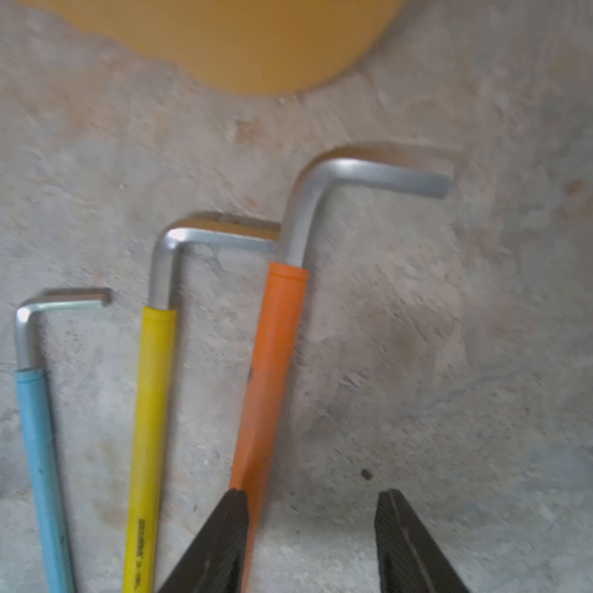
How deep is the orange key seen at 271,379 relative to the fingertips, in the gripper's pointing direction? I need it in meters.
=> About 0.016 meters, forward only.
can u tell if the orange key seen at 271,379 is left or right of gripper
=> From what I can see, left.
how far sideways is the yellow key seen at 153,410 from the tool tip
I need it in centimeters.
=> From here, 5.0 centimeters left.
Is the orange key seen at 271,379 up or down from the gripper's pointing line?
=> It's up.
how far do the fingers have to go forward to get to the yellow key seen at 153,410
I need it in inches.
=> 0.6 inches in the pointing direction.
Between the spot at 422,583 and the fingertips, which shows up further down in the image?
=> The spot at 422,583 is further down in the image.
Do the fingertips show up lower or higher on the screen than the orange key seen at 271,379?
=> The fingertips are lower in the picture.
